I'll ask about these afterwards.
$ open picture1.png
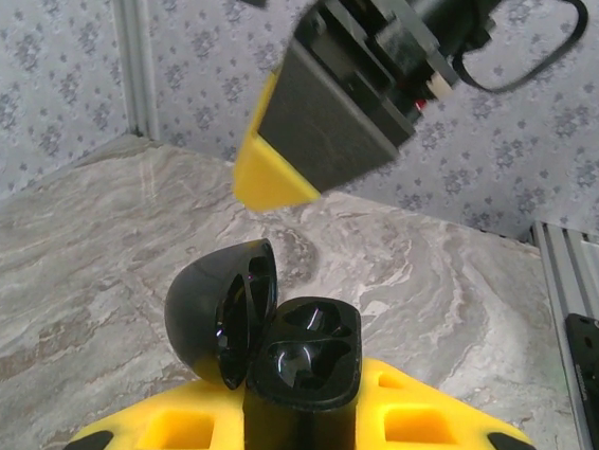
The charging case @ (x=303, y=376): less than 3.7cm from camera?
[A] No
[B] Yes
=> [A]
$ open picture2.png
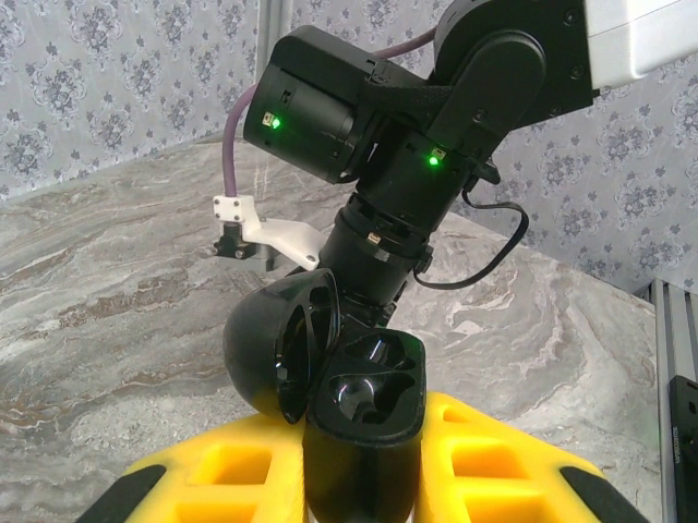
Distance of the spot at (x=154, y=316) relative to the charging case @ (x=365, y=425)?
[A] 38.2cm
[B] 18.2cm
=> [A]
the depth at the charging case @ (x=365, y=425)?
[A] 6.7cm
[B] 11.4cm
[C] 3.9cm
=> [A]
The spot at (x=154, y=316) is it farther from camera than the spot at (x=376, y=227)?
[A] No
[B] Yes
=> [B]
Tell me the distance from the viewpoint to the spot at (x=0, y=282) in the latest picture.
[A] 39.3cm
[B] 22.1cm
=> [A]
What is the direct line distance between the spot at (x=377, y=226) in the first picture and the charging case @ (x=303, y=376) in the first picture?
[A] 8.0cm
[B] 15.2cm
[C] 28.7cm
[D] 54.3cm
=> [D]
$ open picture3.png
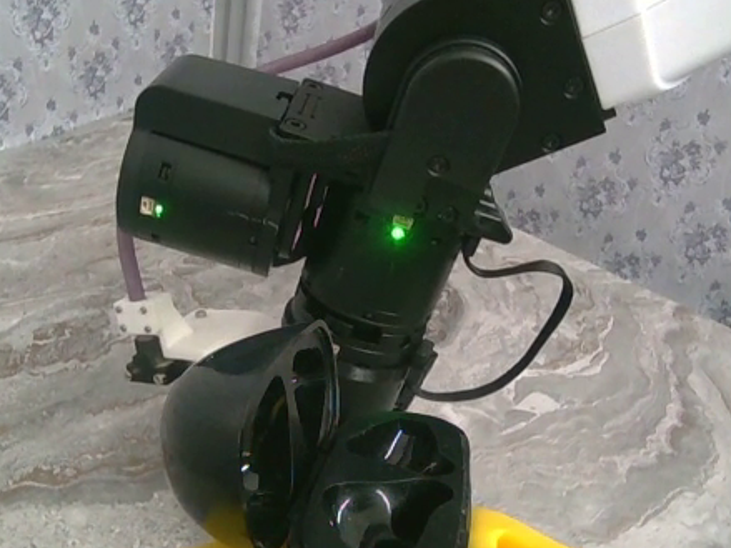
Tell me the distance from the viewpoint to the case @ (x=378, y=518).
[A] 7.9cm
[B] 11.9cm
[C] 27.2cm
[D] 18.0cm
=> [A]
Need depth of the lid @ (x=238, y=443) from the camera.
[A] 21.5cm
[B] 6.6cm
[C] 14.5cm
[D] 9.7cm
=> [B]
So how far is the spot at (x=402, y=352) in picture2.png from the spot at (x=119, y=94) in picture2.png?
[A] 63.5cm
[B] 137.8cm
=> [A]
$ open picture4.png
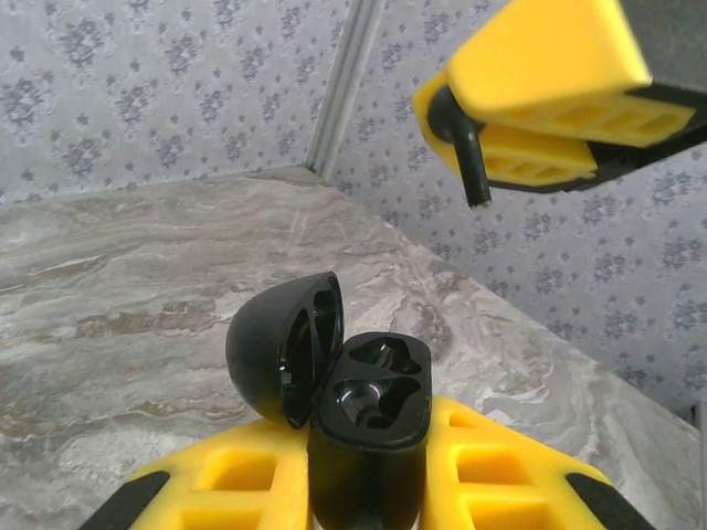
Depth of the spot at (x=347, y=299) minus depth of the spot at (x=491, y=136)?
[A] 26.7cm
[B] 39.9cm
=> [B]
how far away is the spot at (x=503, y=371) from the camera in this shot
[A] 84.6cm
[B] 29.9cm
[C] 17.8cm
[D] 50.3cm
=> [D]
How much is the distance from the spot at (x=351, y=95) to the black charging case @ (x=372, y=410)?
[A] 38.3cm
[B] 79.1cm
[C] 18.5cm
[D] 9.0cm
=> [B]
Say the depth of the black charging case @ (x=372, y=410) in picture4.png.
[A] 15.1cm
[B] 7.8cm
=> [B]
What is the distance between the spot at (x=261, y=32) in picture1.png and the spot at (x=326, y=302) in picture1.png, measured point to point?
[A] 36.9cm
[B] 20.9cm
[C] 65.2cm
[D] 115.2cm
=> [C]
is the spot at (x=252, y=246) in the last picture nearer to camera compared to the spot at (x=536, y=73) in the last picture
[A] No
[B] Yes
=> [A]
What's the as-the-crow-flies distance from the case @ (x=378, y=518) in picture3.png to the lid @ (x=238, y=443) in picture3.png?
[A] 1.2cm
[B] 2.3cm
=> [B]
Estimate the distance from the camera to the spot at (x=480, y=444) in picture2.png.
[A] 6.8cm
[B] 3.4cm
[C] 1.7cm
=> [A]
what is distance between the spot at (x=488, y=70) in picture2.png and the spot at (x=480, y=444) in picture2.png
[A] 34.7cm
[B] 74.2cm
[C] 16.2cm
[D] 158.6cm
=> [C]
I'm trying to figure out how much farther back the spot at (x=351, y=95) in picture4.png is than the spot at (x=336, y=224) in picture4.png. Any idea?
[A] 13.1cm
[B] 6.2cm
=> [A]
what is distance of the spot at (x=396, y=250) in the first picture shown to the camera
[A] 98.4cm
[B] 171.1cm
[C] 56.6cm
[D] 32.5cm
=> [C]
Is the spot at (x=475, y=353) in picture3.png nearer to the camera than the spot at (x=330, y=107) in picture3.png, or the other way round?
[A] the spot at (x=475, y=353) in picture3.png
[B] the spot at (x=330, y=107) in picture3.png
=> [B]
